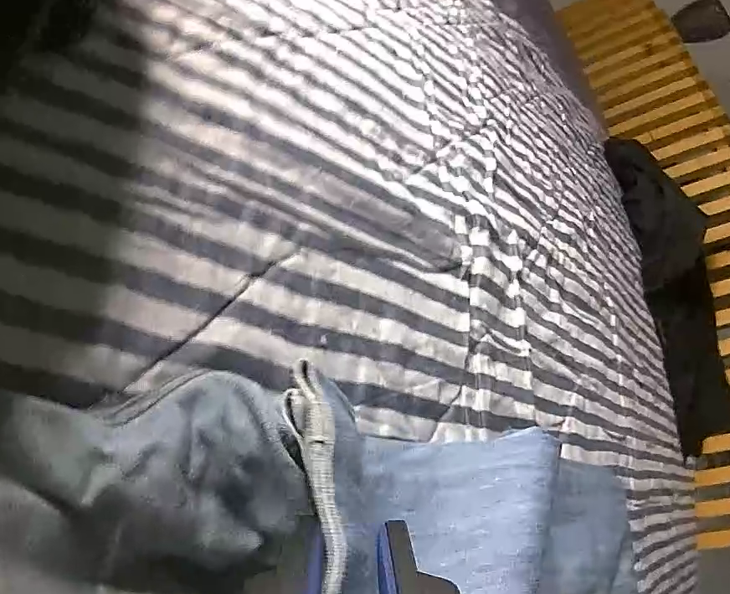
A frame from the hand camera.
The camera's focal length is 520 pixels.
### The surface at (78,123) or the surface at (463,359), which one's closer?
The surface at (78,123)

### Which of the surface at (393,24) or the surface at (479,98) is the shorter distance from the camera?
The surface at (393,24)

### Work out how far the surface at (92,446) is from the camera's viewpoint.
~11.9 cm

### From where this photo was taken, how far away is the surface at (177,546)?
~12.7 cm

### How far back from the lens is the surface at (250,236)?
~21.1 cm

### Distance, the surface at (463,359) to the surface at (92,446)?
~21.6 cm

